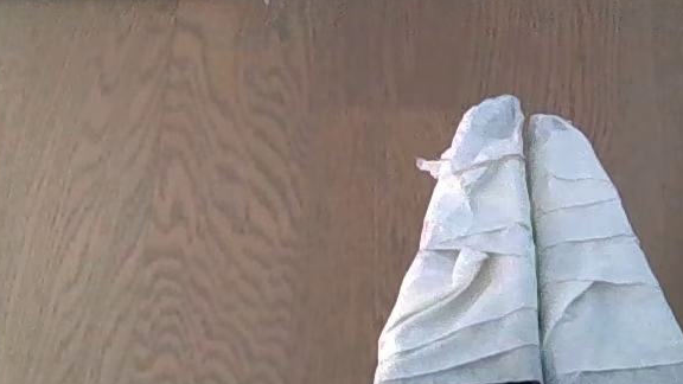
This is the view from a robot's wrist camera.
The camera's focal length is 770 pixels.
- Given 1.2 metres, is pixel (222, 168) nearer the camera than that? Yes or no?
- yes
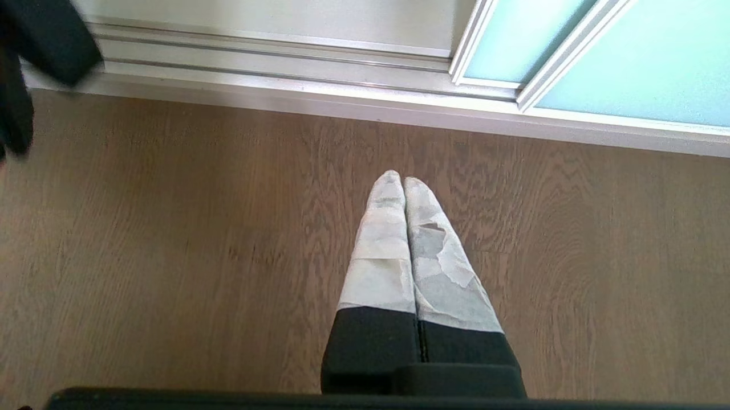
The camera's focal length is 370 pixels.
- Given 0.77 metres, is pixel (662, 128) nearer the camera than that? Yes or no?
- yes
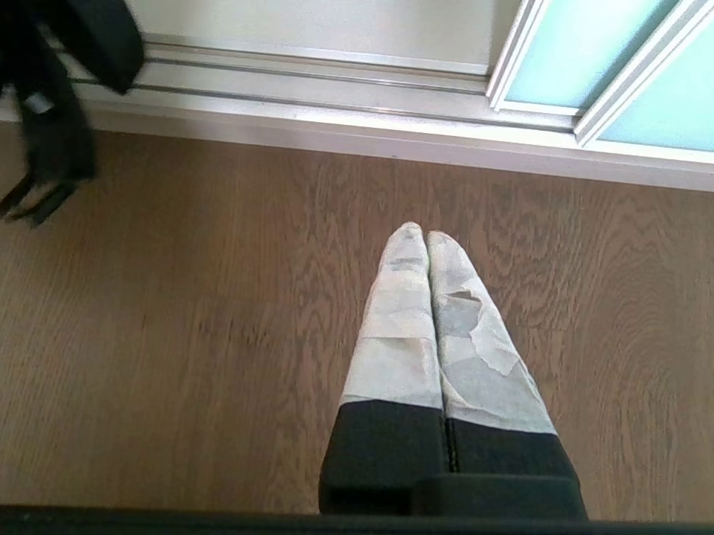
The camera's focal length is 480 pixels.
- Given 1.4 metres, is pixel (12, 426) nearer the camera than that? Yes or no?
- yes
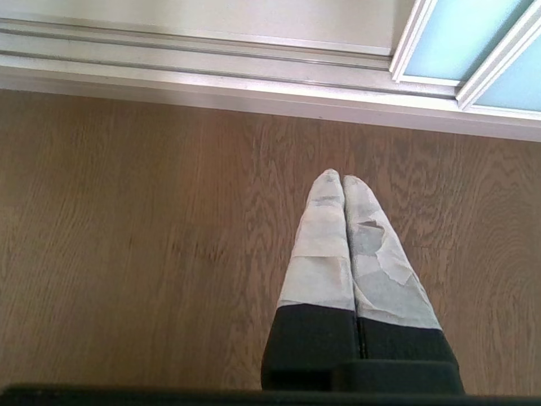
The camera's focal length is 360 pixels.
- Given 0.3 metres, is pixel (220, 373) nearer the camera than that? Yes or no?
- no
